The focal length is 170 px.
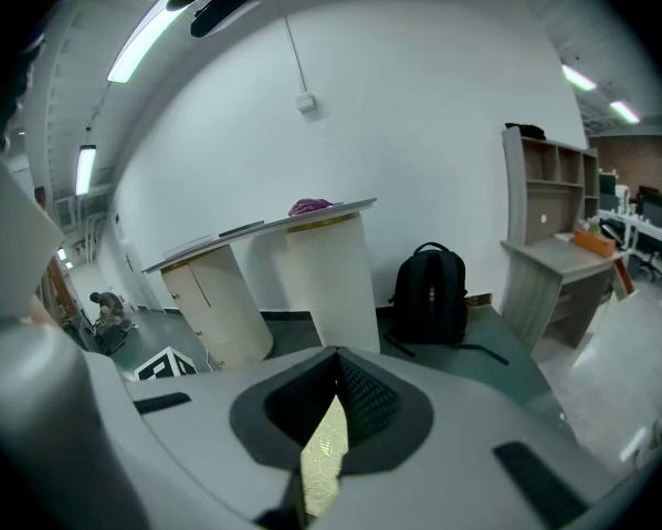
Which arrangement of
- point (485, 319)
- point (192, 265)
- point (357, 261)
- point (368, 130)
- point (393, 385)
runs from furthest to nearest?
point (485, 319) > point (368, 130) > point (192, 265) > point (357, 261) > point (393, 385)

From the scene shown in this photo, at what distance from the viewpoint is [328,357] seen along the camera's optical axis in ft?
0.30

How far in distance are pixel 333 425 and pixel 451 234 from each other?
104.0cm

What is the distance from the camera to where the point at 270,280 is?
3.742 feet

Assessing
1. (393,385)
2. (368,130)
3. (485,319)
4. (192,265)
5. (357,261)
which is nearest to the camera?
(393,385)

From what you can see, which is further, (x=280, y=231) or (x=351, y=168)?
(x=280, y=231)

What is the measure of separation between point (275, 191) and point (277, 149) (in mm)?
230

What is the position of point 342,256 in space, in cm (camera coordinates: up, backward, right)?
(2.8, -51.3, 3.4)

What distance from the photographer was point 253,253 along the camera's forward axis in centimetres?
108.8

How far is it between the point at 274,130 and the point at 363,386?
1.08 metres

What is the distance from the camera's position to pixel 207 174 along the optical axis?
3.020ft

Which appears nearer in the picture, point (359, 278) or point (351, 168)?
point (359, 278)

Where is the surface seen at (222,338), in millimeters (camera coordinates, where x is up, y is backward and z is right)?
(-367, -726, -555)

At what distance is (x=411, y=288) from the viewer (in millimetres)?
670

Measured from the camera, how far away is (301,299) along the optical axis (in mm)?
1142

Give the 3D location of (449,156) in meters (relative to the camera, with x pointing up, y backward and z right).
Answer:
(0.526, -0.615, 0.560)

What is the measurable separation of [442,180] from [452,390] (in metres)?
0.91

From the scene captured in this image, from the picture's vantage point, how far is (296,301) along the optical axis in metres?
1.16

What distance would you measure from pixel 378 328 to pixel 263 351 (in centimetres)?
70.6

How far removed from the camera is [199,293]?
2.091 feet

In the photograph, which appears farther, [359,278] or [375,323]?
[375,323]

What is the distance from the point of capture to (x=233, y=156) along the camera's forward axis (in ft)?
2.76

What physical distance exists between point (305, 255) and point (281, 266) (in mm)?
611
